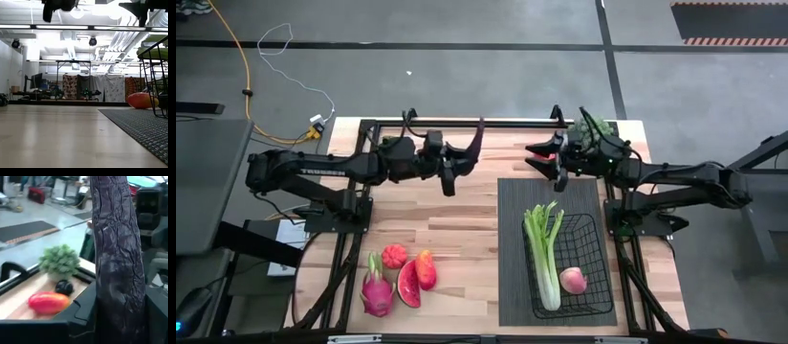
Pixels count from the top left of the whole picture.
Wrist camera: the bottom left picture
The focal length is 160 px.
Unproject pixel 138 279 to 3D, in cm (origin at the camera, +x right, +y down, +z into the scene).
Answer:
(2.9, 1.1, 8.1)

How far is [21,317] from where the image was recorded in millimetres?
456

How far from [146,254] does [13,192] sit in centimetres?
500.2

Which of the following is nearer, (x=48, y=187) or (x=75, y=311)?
(x=75, y=311)

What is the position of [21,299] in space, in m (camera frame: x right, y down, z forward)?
(-0.189, 0.123, 0.512)

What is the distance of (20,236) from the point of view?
2.867m

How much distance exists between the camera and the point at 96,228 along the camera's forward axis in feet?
0.303

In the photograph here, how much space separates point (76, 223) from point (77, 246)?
5.015ft

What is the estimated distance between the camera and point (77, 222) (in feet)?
15.064

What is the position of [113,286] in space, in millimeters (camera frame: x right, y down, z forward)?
(15, 14, 81)

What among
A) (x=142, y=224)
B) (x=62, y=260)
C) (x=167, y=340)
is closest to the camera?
(x=167, y=340)

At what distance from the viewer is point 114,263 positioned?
3.28 inches

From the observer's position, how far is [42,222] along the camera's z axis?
3797 mm

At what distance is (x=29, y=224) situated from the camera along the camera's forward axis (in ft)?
11.373

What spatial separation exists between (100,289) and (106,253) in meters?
0.020

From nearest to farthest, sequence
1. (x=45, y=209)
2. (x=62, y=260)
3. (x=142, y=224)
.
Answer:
(x=142, y=224), (x=62, y=260), (x=45, y=209)

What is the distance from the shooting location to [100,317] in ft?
0.265

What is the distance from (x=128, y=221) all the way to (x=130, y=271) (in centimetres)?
2.9

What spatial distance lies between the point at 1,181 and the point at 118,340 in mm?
4571

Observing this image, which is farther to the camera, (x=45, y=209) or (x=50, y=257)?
(x=45, y=209)

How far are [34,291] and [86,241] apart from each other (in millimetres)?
1666

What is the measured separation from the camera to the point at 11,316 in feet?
1.479

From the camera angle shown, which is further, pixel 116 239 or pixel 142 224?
pixel 142 224
